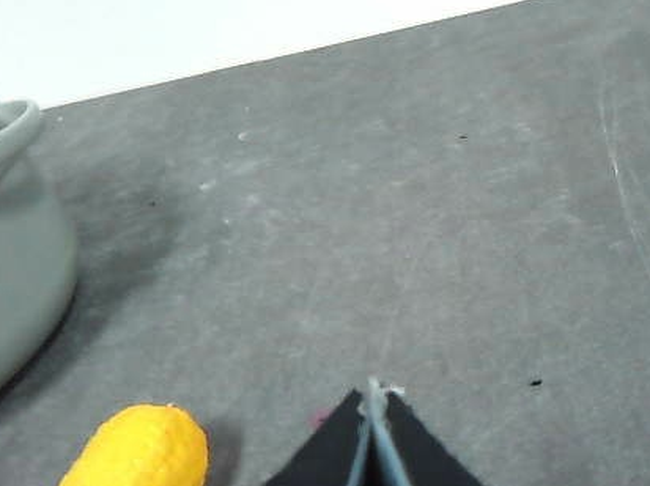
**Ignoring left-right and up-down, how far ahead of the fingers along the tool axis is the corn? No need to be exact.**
The approach-axis offset between the TCP and the corn is 7 cm.

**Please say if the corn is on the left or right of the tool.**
In the photo, the corn is found to the left of the gripper.

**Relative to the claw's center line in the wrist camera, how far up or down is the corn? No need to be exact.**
From the hand camera's perspective, the corn is offset from the gripper centerline by 6 cm down.

